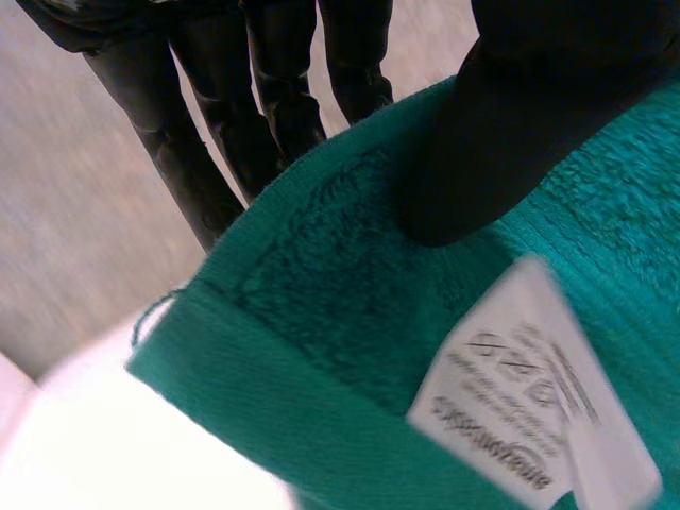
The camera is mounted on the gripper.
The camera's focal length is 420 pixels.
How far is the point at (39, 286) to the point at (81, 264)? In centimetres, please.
~6.1 centimetres.
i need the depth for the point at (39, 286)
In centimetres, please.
~57.7 centimetres.
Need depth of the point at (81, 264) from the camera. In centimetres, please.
~58.8 centimetres.
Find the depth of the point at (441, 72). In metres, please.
~0.701 metres.
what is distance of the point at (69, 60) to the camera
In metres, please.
~0.516 metres.
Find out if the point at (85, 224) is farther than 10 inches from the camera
Yes.
